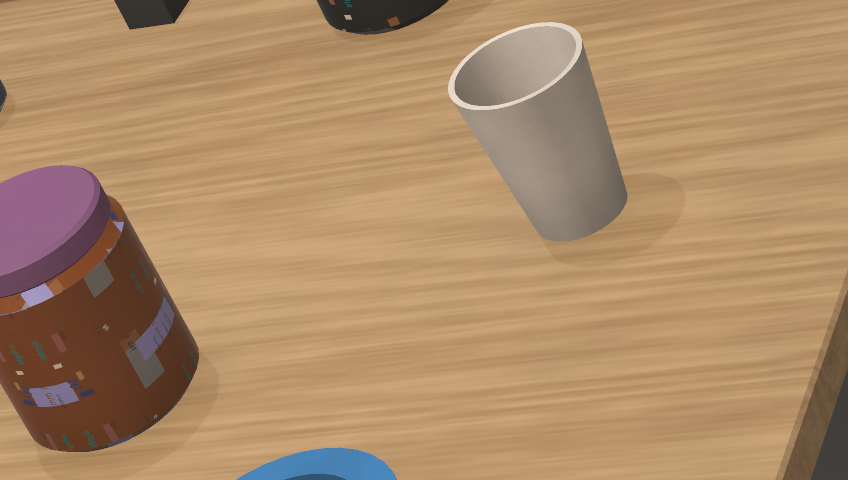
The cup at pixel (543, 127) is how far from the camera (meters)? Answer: approximately 1.56 metres
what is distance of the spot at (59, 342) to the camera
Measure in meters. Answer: approximately 1.57 metres
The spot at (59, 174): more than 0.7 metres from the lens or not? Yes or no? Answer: yes
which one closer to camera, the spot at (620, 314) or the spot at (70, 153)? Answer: the spot at (620, 314)
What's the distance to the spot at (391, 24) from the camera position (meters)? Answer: approximately 1.81 metres
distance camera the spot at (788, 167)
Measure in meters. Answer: approximately 1.58 metres
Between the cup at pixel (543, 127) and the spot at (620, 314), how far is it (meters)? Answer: approximately 0.09 metres
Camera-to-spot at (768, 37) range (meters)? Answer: approximately 1.67 metres
